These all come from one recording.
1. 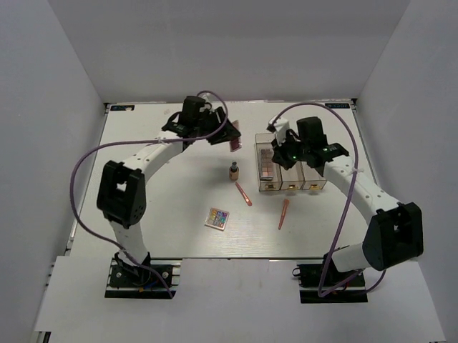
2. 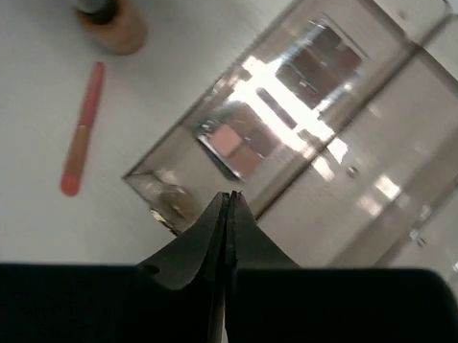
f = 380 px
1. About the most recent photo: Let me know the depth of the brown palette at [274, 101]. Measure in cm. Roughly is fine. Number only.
30
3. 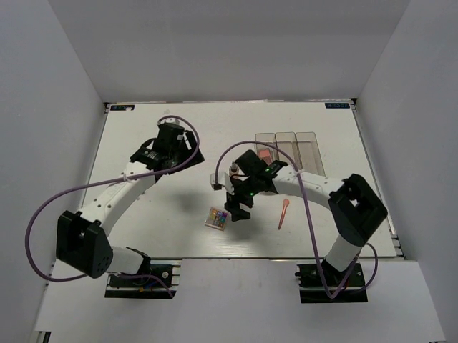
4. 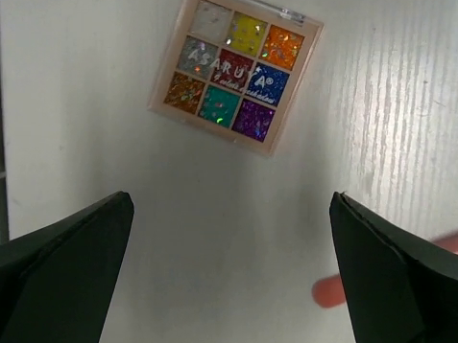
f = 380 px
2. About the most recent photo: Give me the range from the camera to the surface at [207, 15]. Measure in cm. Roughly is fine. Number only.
19
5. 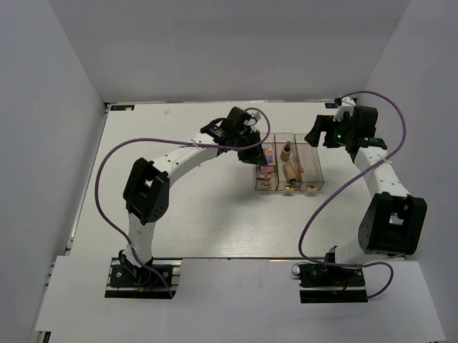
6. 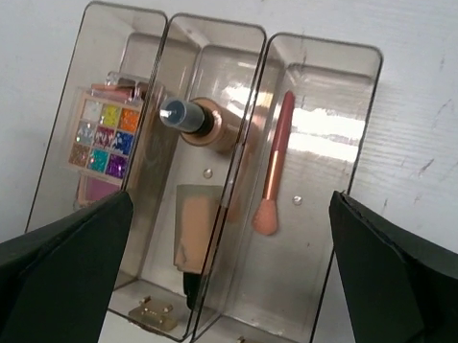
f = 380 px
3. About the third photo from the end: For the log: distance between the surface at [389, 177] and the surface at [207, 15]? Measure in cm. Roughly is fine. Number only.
12
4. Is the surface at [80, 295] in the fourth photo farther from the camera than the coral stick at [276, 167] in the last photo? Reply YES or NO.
NO
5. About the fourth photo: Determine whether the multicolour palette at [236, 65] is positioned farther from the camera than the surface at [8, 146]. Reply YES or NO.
NO
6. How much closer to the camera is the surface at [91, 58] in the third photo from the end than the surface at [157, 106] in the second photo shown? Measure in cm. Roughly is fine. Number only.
9
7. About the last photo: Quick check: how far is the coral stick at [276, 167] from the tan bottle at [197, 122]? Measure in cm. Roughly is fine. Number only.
8
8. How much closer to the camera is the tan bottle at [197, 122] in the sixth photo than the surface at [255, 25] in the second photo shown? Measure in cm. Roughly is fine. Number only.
4
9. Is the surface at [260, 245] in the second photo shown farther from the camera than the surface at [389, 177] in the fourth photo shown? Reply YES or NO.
NO
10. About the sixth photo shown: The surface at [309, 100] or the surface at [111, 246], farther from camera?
surface at [309, 100]
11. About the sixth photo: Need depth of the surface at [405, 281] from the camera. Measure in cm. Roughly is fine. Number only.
8
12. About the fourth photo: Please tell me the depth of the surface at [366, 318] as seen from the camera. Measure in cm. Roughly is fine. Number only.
11
